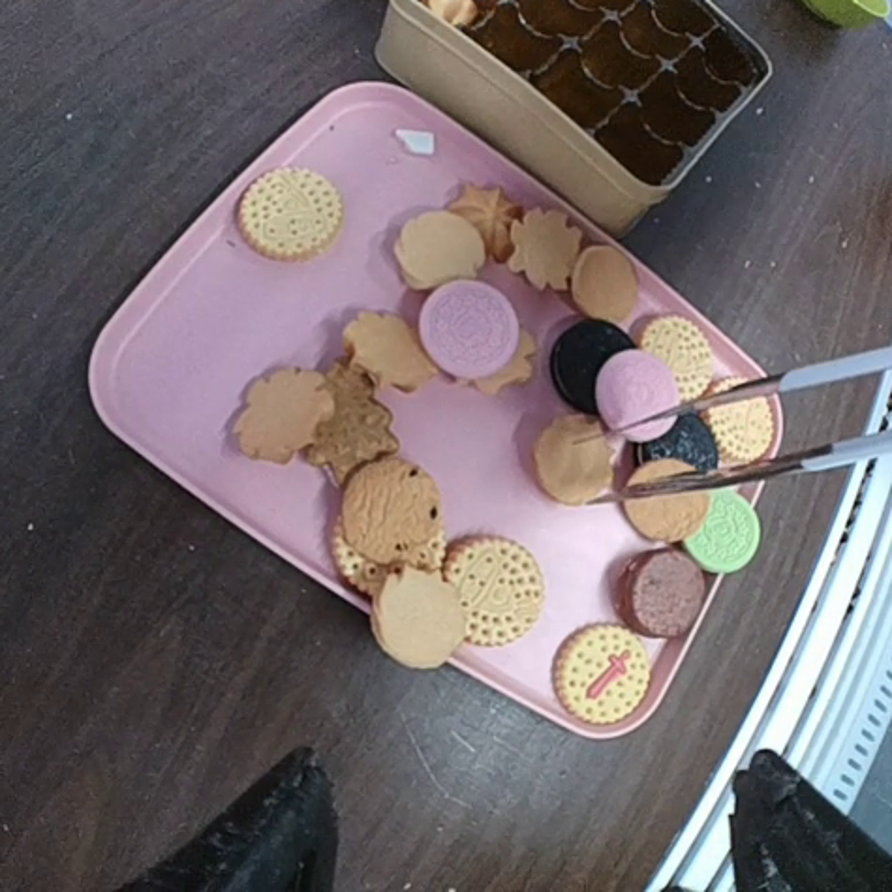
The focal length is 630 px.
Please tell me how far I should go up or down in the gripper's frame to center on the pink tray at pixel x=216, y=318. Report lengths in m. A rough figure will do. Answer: Up by 0.04 m
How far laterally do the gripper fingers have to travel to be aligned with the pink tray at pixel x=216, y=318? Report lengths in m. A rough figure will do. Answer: Left by 0.14 m
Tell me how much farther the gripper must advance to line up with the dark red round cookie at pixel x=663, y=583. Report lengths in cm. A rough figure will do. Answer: Around 18 cm
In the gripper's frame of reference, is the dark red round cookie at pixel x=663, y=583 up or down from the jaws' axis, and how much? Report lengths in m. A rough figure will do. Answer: Down by 0.09 m
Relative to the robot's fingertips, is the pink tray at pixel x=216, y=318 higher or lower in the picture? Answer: Higher
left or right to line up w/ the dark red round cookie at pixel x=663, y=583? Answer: Right
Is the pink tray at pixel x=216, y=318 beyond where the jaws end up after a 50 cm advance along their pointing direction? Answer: Nope
